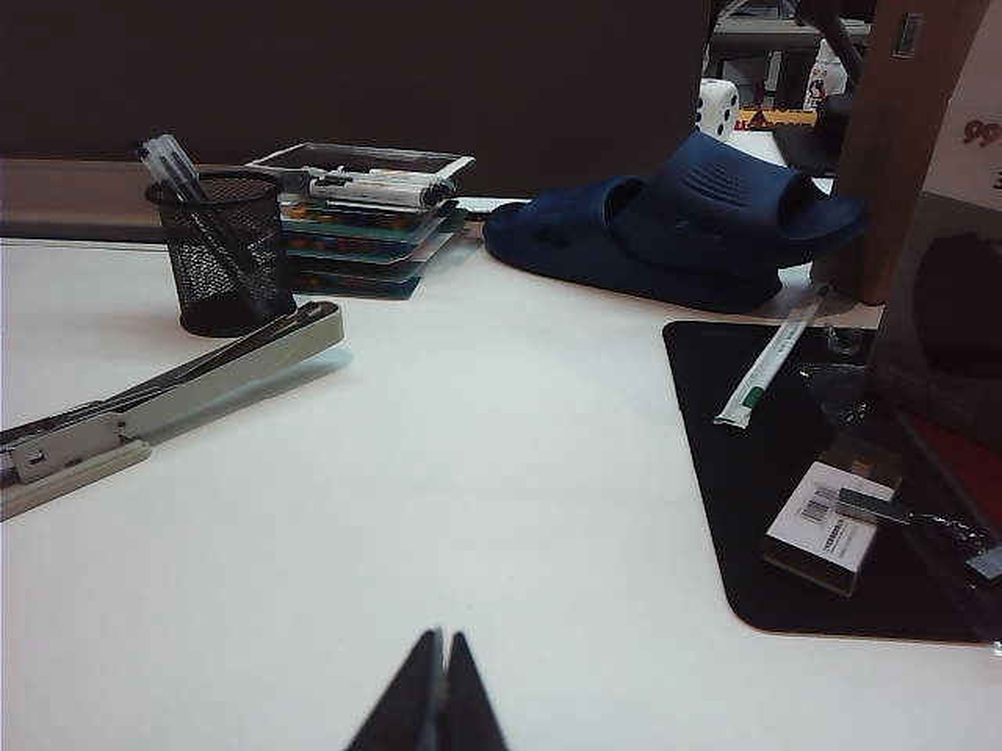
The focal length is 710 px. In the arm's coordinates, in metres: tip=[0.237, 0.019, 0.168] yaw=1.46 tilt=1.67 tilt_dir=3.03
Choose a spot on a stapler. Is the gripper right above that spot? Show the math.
Stapler: at (60, 452)
Spot straight below the gripper: below the picture
Gap right in the picture: about -0.222 m
Gap up in the picture: about 0.234 m
Picture right, in the arm's axes = (cos(yaw), sin(yaw)) = (cos(1.46), sin(1.46)) = (0.111, 0.994)
Picture up, in the arm's axes = (-sin(yaw), cos(yaw)) = (-0.994, 0.111)
Move = gap right * picture right + gap up * picture up = -0.222 * (0.111, 0.994) + 0.234 * (-0.994, 0.111) = (-0.257, -0.195) m
Target = tip + move = (0.237, 0.019) + (-0.257, -0.195) = (-0.020, -0.176) m
Length of the move = sqrt((-0.257)^2 + (-0.195)^2) = 0.323 m
Lined up (within 0.02 m)? 0.323 >= 0.02, so no
